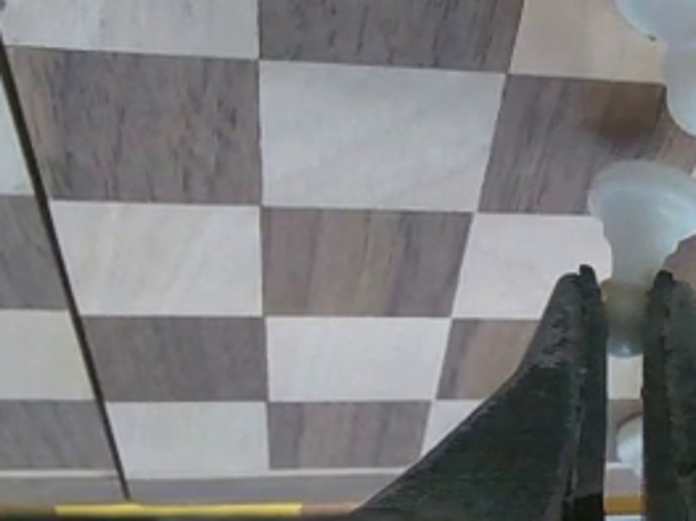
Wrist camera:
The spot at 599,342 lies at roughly 11.5 centimetres from the camera.
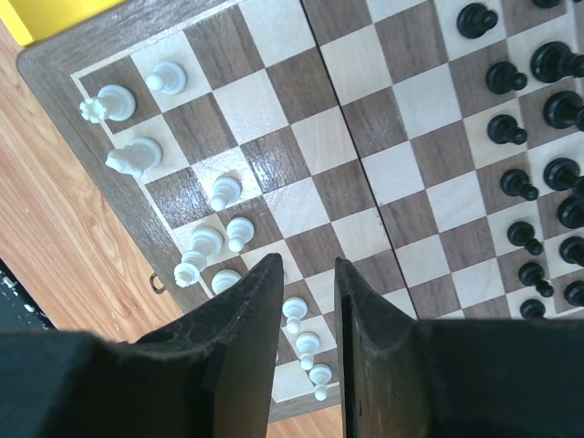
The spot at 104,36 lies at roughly 19.5 centimetres from the camera.
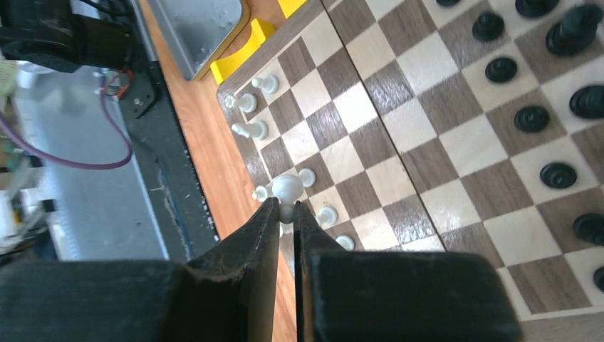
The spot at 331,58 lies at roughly 24.0 centimetres from the camera.
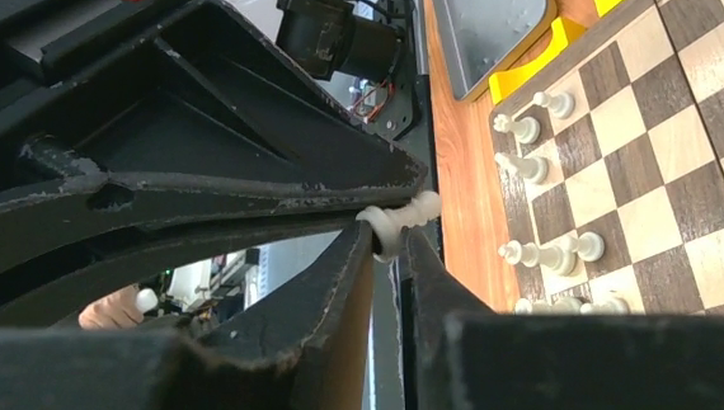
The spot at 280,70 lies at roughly 15.6 centimetres from the camera.
